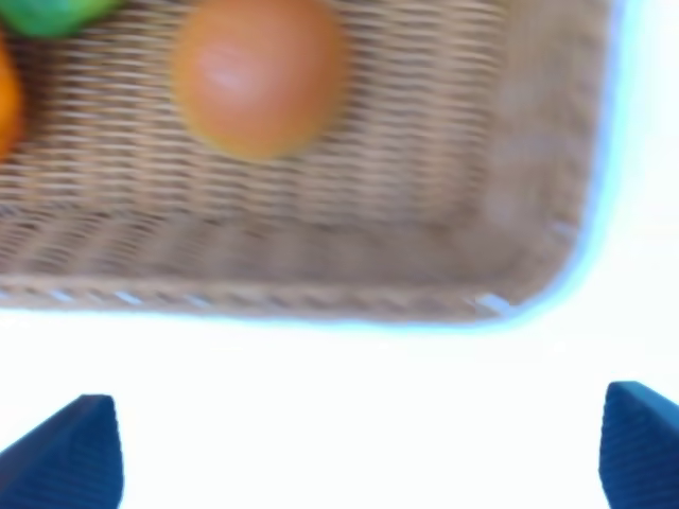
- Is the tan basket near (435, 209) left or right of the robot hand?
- Right
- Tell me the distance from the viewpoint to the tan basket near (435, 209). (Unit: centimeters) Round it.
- 29 centimeters
